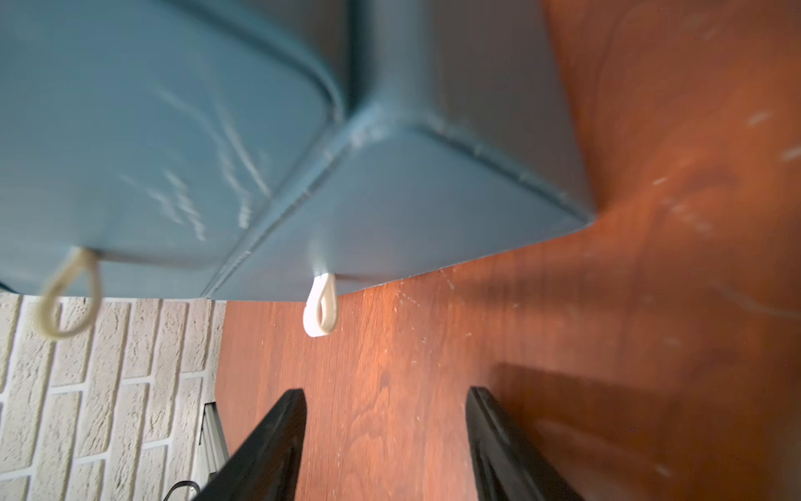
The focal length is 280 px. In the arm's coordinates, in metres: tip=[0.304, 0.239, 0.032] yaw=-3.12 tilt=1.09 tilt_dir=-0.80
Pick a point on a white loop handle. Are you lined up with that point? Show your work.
White loop handle: pixel (320, 309)
Where the gripper would land if it went straight down: (435, 397)
Gap right in the image: about -0.025 m
Gap up in the image: about 0.031 m
Image right, in the arm's axes = (cos(yaw), sin(yaw)) = (cos(-3.12), sin(-3.12)) = (-1.000, -0.022)
Image up, in the arm's axes = (-sin(yaw), cos(yaw)) = (0.022, -1.000)
Move = gap right * image right + gap up * image up = -0.025 * (-1.000, -0.022) + 0.031 * (0.022, -1.000) = (0.026, -0.030) m
Target = tip + move = (0.304, 0.239) + (0.026, -0.030) = (0.330, 0.209) m
Length of the move = sqrt(0.026^2 + (-0.030)^2) = 0.040 m
Lined up (within 0.02 m)? 0.040 >= 0.02, so no
